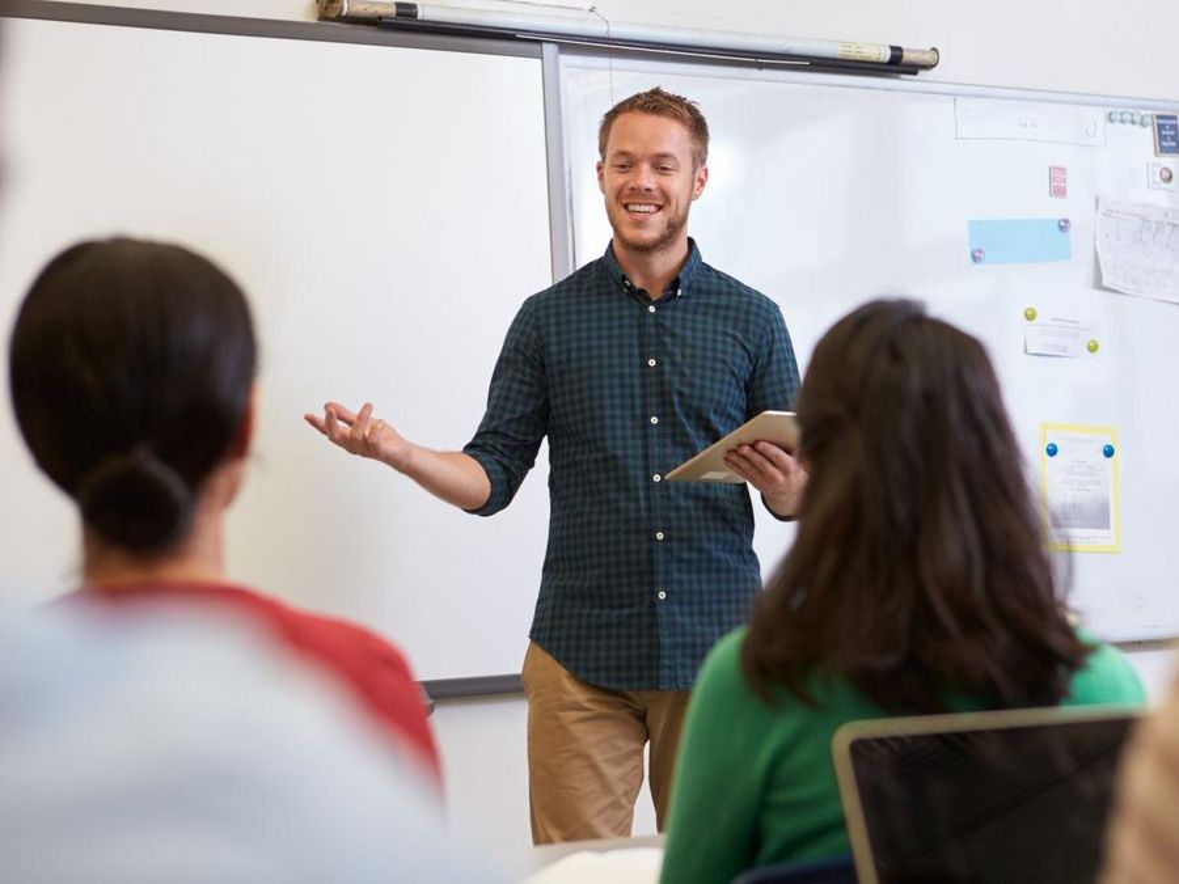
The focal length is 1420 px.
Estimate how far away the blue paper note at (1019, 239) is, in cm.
368.6
